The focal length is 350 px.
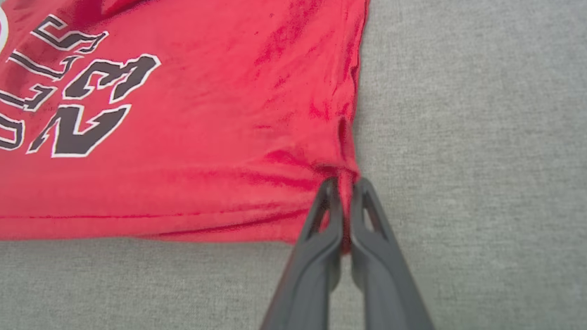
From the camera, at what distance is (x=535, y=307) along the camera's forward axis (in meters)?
0.128

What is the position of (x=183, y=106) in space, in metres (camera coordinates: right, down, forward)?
(-0.067, -0.036, 0.221)

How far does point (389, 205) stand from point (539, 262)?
0.228 ft

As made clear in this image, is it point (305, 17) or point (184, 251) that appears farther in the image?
point (305, 17)

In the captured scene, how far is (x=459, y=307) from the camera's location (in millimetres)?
137

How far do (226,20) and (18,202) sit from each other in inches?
6.91

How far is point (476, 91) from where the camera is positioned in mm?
175

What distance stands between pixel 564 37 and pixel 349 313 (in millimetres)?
191

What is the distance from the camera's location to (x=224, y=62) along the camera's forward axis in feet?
0.785

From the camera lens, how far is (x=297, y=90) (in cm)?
20.6

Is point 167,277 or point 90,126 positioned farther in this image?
point 90,126

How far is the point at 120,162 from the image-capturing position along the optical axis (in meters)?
0.208

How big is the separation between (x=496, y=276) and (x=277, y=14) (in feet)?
0.694

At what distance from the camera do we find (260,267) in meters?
0.172

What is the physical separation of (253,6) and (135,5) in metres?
0.122

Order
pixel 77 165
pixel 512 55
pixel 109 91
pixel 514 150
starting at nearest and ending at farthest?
pixel 514 150 < pixel 512 55 < pixel 77 165 < pixel 109 91

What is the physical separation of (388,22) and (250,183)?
0.137m

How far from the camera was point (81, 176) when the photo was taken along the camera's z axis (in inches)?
8.17

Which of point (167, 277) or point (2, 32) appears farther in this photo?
point (2, 32)

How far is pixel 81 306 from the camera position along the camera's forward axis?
198 millimetres

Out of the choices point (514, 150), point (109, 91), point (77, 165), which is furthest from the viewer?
point (109, 91)

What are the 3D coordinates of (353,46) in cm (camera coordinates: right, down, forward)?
(3.7, -7.4, 20.9)

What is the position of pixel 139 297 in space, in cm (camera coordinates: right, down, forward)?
(-8.0, 6.9, 18.9)
